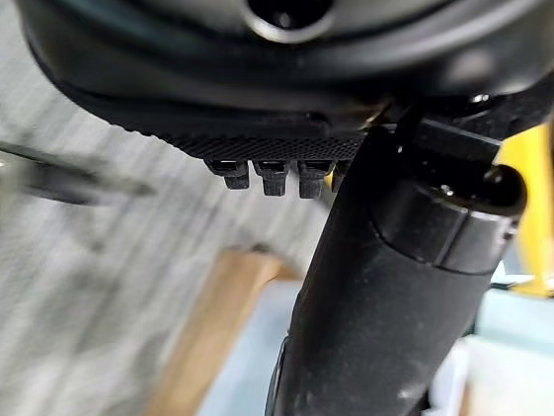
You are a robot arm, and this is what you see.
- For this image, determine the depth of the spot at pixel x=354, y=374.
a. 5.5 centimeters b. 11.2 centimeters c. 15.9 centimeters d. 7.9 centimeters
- d. 7.9 centimeters
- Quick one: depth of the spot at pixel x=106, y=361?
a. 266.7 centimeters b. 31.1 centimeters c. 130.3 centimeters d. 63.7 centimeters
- d. 63.7 centimeters
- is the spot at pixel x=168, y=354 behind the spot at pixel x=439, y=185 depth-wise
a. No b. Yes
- b. Yes
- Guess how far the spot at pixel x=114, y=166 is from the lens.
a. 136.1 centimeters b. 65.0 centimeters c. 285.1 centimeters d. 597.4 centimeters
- b. 65.0 centimeters
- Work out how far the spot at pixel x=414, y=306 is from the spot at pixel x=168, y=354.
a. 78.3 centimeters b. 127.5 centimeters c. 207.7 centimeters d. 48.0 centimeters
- a. 78.3 centimeters
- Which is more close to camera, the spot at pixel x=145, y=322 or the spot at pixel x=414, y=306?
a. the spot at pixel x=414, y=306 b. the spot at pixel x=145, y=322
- a. the spot at pixel x=414, y=306
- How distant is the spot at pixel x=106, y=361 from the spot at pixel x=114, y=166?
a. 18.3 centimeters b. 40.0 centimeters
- b. 40.0 centimeters
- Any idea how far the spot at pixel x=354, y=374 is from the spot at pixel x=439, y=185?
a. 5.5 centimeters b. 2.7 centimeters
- a. 5.5 centimeters
